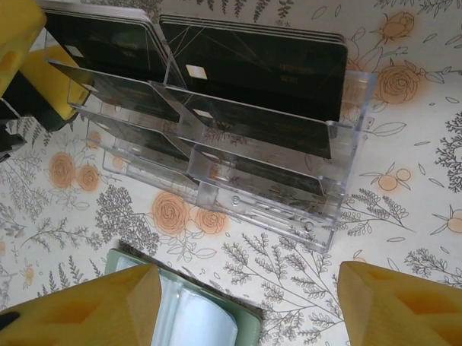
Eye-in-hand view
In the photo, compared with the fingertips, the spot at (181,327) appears lower.
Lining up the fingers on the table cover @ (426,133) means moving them 11.8 centimeters right and 0.8 centimeters up.
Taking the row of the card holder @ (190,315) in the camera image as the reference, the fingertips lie above it.
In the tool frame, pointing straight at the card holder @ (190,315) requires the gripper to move down.
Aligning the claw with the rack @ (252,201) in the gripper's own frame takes 0.5 centimeters right and 5.7 centimeters down.
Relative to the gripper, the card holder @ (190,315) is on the left.
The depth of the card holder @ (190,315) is 25.7 centimeters.
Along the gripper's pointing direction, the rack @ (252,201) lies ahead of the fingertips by 13.3 centimeters.
